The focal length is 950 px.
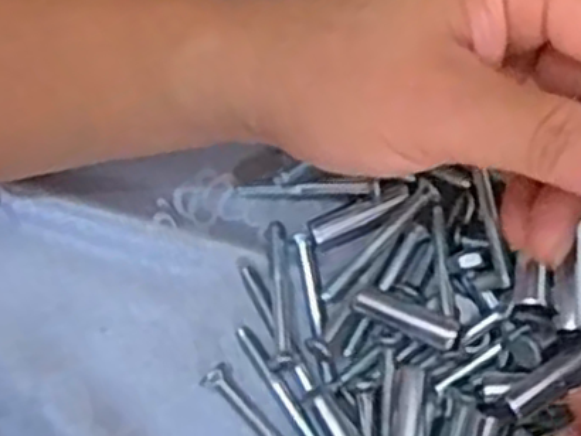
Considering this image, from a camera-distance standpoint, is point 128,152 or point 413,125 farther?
point 128,152

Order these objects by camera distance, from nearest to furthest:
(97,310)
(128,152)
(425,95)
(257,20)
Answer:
(425,95)
(257,20)
(128,152)
(97,310)

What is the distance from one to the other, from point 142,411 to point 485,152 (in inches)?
6.40

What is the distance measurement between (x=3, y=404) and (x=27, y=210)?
0.072m

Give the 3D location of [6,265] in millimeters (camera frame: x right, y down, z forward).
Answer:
(-105, 18, 354)

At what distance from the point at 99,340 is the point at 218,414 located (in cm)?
5.2

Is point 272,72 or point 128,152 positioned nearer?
point 272,72

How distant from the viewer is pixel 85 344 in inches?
13.74

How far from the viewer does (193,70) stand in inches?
10.97

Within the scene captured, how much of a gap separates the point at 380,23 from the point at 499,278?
0.393 ft

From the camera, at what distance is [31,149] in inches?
12.27

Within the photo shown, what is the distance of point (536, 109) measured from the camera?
248 mm

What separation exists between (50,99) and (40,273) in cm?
8.7

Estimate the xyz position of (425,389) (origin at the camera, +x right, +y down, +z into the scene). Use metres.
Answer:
(0.048, 0.061, 0.336)

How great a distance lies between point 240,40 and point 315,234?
0.325ft

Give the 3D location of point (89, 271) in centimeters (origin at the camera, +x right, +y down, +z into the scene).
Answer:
(-7.4, 2.0, 35.4)

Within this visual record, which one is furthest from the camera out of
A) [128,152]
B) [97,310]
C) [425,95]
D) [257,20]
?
[97,310]

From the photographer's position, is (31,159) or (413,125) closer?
(413,125)

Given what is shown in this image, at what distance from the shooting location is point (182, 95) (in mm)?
284

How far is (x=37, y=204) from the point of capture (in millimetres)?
359

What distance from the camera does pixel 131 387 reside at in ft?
1.131

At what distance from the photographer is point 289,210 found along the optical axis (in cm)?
36.1

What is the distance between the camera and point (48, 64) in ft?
0.932
